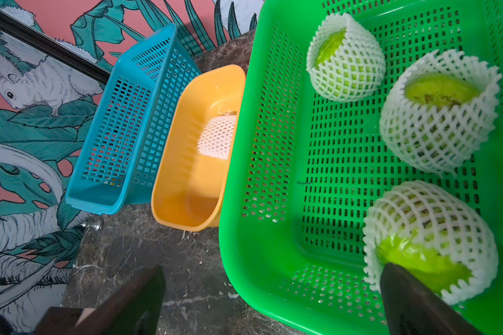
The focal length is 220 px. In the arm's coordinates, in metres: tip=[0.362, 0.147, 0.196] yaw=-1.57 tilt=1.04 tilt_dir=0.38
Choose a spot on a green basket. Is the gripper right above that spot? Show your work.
Green basket: pixel (499, 2)
Where the gripper would land: (358, 275)
Offset right in the picture ≈ 0.167 m
Offset up in the picture ≈ 0.209 m
Picture right, in the arm's axes = (cos(yaw), sin(yaw)) = (cos(-1.57), sin(-1.57)) = (0.001, -1.000)
Picture up, in the arm's axes = (-sin(yaw), cos(yaw)) = (1.000, 0.001)
Move = offset right * picture right + offset up * picture up = 0.167 * (0.001, -1.000) + 0.209 * (1.000, 0.001) = (0.209, -0.167) m
New position = tip + move = (0.362, 0.147) + (0.209, -0.167) = (0.571, -0.020) m
Distance to move = sqrt(0.209^2 + (-0.167)^2) = 0.268 m
Lined up (within 0.02 m)? 0.268 >= 0.02, so no
